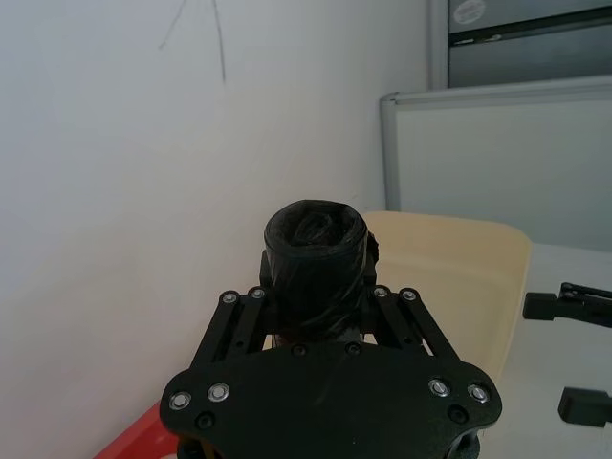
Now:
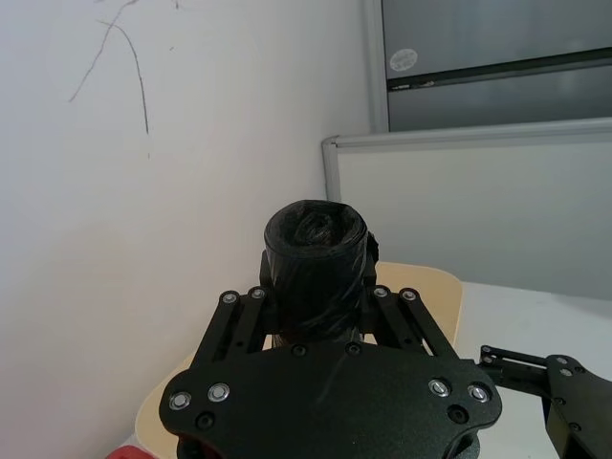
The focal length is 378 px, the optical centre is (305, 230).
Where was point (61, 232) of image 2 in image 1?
[152, 176]
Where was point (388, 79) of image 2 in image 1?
[451, 33]
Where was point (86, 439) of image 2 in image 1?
[171, 366]
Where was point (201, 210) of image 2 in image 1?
[269, 163]
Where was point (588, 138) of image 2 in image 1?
out of view
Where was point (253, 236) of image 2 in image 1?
[315, 191]
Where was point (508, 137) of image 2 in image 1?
[585, 89]
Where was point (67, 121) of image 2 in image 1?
[158, 70]
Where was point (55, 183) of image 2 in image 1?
[148, 129]
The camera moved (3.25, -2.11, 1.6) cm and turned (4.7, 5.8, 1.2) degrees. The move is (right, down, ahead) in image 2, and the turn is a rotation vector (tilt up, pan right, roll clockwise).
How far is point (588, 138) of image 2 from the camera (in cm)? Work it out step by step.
Match in image 1: out of view, so can't triangulate
Estimated depth ≈ 53.4 cm
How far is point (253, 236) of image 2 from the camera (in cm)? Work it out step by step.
Match in image 1: (315, 191)
Lens distortion: small
Without the rotation = (315, 191) rotated by (-4.7, -5.8, -1.2) degrees = (276, 222)
Shift in x = 276 − 253 = 23 px
Pixels from centre = 276 − 305 = -29 px
Depth = (focal length × move right − pixels from centre × move ahead) ÷ shift = (378 × 3.25 − (-29) × 1.6) ÷ 23 = (1228.5 − (-46.4)) ÷ 23 = 1274.9 ÷ 23 = 55.4 cm
